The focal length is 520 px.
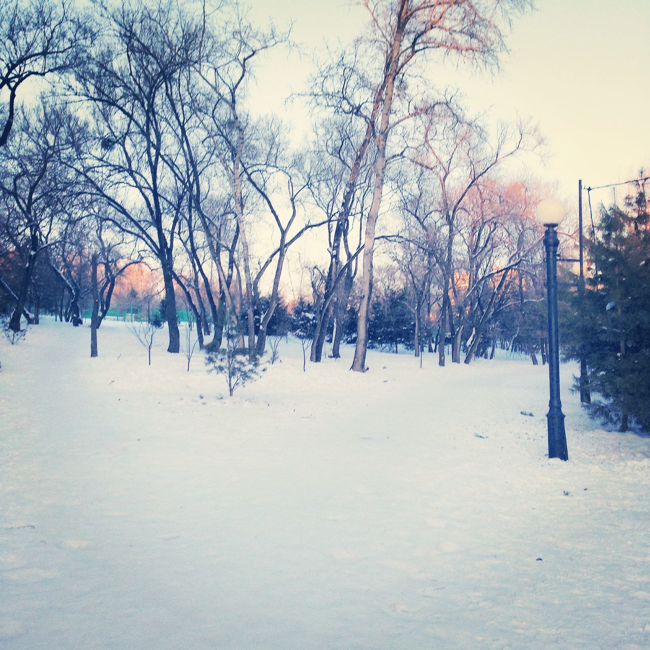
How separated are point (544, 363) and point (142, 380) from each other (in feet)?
100

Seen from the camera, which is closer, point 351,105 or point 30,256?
point 351,105

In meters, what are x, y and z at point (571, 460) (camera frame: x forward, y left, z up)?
(7.76, -3.69, -2.03)

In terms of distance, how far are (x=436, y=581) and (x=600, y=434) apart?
7.67 m

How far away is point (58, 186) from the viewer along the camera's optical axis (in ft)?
60.3

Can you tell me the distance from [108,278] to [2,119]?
20.7 m

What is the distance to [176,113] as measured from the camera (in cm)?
1850

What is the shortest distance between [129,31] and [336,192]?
1019cm

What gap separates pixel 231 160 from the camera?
20562 mm

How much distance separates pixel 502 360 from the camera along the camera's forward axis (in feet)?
133

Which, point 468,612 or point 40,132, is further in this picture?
point 40,132

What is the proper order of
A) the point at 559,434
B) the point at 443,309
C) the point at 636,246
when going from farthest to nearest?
the point at 443,309 → the point at 636,246 → the point at 559,434

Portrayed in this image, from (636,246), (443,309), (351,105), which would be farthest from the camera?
(443,309)

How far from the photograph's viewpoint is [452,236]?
25.5 meters

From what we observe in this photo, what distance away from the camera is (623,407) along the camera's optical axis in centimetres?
917

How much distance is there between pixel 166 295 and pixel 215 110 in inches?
294

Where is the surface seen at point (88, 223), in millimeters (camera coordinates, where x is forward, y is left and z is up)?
(22094, 10106, 4322)

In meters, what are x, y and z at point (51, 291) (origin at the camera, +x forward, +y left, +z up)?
(44.47, 23.48, 2.86)

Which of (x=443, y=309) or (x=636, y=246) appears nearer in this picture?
(x=636, y=246)

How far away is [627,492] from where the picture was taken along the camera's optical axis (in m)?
6.21

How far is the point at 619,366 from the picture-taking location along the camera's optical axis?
30.2 feet

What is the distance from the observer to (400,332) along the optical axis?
40312 millimetres

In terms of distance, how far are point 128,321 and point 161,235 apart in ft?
170
